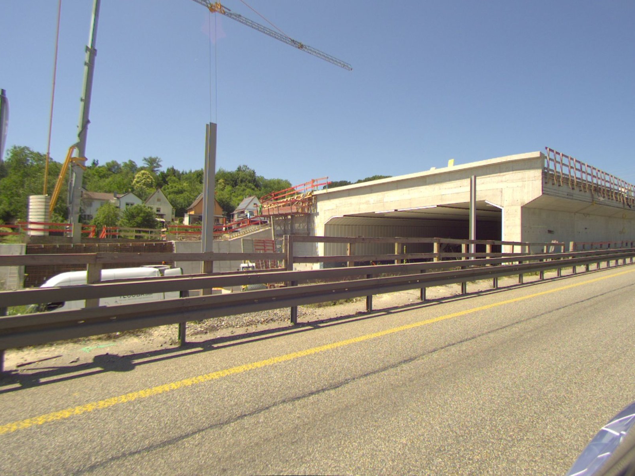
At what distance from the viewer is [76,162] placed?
3541 cm

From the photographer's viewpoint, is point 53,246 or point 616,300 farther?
point 53,246

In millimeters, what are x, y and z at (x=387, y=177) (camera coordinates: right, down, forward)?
(5393, -4538, 30691)

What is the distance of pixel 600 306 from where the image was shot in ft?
29.3

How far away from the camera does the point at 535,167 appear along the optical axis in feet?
76.8

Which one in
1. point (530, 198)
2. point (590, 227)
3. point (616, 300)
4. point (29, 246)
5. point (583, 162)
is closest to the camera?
point (616, 300)

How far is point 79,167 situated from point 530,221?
37.2 metres

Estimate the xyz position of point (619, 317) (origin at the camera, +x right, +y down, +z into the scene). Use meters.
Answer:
(5.60, 1.43, 7.62)

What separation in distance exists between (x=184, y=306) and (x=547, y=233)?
22.9 meters

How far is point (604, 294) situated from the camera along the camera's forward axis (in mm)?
10595

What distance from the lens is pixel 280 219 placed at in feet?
134

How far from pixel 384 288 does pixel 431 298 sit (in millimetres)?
2319

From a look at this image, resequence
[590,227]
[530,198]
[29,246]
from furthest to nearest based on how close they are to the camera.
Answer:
1. [590,227]
2. [29,246]
3. [530,198]

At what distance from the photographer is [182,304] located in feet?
54.4

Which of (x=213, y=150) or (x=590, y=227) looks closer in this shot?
(x=213, y=150)

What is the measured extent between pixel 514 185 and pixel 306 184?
1844 centimetres

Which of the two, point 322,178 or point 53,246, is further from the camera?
point 322,178

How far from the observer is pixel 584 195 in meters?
28.0

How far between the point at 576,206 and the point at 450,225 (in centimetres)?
2215

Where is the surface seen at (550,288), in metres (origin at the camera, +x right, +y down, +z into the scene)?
(6.73, 1.40, 11.79)

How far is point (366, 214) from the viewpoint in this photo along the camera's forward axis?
118 ft

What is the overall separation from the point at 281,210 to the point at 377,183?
401 inches

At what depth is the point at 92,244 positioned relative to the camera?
1090 inches
